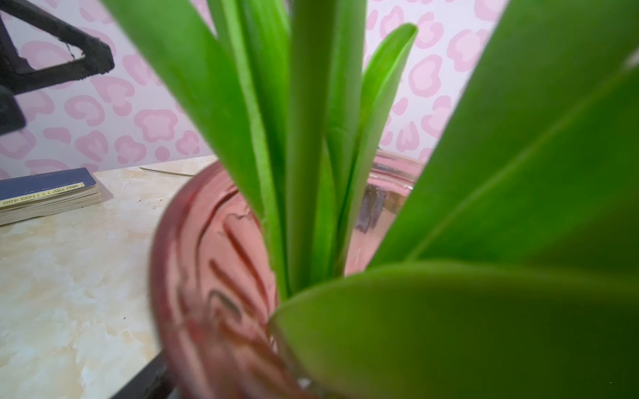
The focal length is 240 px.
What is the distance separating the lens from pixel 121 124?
51.0cm

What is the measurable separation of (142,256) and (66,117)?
0.377 meters

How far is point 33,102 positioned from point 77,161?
0.385ft

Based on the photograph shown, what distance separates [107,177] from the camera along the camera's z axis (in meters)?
0.436

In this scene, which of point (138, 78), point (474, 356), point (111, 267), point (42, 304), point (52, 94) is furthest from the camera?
point (138, 78)

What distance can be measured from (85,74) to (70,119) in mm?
449

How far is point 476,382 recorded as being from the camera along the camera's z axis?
0.047m

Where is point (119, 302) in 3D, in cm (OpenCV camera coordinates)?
(-21.6, 10.4, 24.8)

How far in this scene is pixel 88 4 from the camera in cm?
40.9

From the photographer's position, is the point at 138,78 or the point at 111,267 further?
the point at 138,78

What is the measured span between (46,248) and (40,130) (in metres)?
0.299

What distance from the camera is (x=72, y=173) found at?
0.402m

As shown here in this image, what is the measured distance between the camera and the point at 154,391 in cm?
6.2

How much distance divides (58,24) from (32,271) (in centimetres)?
27.1

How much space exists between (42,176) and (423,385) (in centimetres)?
59.4

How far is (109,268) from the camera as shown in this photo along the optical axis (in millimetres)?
281

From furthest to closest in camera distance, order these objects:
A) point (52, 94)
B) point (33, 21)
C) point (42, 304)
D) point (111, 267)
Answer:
point (52, 94), point (111, 267), point (42, 304), point (33, 21)

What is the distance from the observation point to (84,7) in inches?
16.02

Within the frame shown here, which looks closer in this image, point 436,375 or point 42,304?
point 436,375

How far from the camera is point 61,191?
0.350 m

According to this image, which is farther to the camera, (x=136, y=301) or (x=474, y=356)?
(x=136, y=301)

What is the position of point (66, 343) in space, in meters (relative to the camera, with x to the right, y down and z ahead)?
(-0.233, 0.123, 0.210)

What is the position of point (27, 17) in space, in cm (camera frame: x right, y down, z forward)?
(-17.9, -10.4, 13.6)
